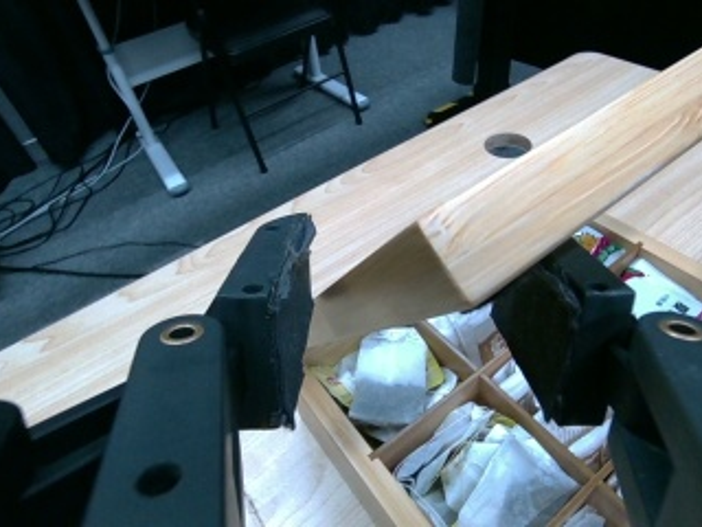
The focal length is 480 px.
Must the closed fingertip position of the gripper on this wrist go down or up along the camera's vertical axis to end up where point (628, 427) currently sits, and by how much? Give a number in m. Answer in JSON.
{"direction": "down", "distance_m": 0.024}

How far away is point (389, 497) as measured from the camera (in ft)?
0.674

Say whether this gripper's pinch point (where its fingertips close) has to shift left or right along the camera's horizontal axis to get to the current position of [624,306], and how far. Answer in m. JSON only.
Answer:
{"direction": "right", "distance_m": 0.030}

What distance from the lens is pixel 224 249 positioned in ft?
1.469

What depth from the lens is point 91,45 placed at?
180.7cm

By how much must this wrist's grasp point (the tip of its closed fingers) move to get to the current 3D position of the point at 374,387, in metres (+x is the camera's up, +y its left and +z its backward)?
(-0.064, 0.003, -0.144)

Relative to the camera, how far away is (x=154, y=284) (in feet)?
1.406

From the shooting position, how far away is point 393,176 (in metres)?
0.492

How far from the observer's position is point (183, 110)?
6.926 ft

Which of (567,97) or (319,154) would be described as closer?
(567,97)

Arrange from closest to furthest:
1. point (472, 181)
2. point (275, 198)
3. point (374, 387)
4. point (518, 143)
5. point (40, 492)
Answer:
point (40, 492)
point (374, 387)
point (472, 181)
point (518, 143)
point (275, 198)

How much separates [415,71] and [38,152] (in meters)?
1.617

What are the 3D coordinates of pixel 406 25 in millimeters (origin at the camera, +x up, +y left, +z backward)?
(1276, -302, -2532)

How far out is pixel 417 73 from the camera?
2.116m

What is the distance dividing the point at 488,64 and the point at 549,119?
2.789ft

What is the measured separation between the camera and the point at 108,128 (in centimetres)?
203.6

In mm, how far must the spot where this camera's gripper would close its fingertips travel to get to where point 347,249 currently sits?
315

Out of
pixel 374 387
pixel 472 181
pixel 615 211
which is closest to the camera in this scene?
pixel 374 387

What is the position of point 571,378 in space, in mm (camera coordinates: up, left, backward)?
(-20, -38, -81)

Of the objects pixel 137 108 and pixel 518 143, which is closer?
pixel 518 143

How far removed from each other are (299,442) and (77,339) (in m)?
0.216

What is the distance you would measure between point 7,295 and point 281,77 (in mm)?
1415

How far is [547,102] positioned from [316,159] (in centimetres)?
124.6

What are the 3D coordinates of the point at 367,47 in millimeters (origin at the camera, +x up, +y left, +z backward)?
(1090, -86, -2395)

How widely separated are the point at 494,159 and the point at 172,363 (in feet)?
1.552

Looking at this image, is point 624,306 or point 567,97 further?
point 567,97

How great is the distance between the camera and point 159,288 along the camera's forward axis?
425 millimetres
